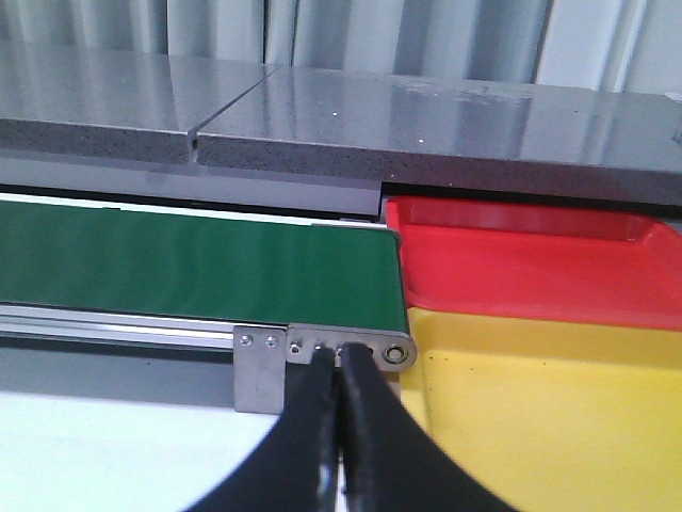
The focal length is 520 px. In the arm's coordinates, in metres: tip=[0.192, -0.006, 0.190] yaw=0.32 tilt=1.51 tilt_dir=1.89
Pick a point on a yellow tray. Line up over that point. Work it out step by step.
Yellow tray: pixel (557, 413)
Where the gripper would land: below the picture
Error right in the picture ≈ 0.147 m
Error up in the picture ≈ 0.192 m
Picture right, in the arm's axes = (cos(yaw), sin(yaw)) = (cos(0.32), sin(0.32)) = (0.949, 0.315)
Picture up, in the arm's axes = (-sin(yaw), cos(yaw)) = (-0.315, 0.949)
Move = error right × picture right + error up × picture up = 0.147 × (0.949, 0.315) + 0.192 × (-0.315, 0.949) = (0.079, 0.229) m
Target = tip + move = (0.192, -0.006) + (0.079, 0.229) = (0.271, 0.223) m
Length of the move = √(0.079² + 0.229²) = 0.242 m
Lined up already (within 0.02 m)? 0.242 ≥ 0.02, so no
